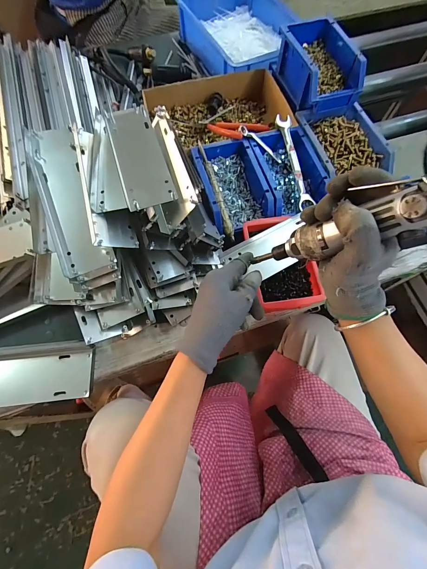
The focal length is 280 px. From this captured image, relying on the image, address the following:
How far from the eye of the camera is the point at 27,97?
0.501m

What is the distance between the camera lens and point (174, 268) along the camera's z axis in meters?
0.418

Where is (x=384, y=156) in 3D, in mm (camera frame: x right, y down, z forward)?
(293, -219, 474)

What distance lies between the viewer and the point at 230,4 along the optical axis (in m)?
0.704

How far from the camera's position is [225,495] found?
1.290 feet

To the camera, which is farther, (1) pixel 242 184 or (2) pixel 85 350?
(1) pixel 242 184

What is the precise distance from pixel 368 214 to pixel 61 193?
0.366 m

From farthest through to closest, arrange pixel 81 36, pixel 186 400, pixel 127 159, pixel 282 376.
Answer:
pixel 81 36
pixel 282 376
pixel 127 159
pixel 186 400

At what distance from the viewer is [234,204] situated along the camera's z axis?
48.2 cm

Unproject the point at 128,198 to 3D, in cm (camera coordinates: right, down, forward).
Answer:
(-10.6, -10.7, 34.6)

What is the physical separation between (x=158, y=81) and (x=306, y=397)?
766 millimetres

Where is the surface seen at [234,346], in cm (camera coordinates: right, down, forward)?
(5.9, 17.6, 78.9)

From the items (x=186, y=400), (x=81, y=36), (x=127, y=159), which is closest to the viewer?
(x=186, y=400)

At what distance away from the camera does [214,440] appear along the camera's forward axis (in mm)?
431

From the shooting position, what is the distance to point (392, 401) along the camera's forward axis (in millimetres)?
315

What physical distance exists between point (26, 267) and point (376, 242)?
1.481 feet

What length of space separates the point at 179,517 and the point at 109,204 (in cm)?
41.7

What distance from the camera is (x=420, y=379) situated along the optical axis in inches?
11.36

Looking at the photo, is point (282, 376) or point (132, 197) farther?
point (282, 376)

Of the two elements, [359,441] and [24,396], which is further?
[359,441]

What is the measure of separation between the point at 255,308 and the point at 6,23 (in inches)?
67.76

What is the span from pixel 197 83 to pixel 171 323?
481mm

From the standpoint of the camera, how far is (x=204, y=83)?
55.9cm
